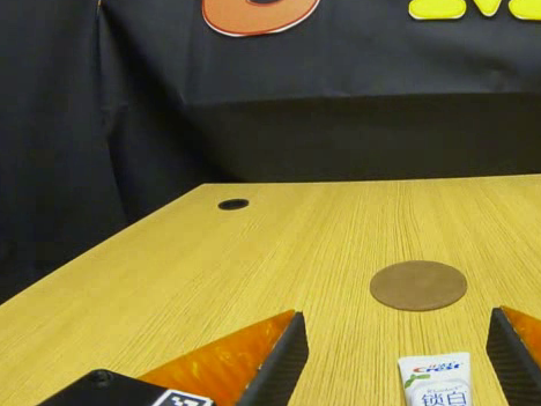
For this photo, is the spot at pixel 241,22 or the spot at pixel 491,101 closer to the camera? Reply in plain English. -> That would be the spot at pixel 491,101.
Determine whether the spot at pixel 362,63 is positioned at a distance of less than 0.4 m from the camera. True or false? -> False.
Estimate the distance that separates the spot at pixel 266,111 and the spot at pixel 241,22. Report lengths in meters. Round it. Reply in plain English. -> Approximately 0.23 m.
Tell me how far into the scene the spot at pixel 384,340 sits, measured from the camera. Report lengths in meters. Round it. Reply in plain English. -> The camera is 0.26 m from the spot at pixel 384,340.
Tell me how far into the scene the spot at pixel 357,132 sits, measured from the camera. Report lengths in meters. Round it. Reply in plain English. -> It's about 0.71 m away.
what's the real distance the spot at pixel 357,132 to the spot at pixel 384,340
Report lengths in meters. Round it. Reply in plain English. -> ~0.54 m
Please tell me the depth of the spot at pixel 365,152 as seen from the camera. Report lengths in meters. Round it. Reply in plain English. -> 0.72 m or so.
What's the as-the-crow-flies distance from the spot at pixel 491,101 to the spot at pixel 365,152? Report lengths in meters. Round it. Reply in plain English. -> Straight line: 0.29 m.
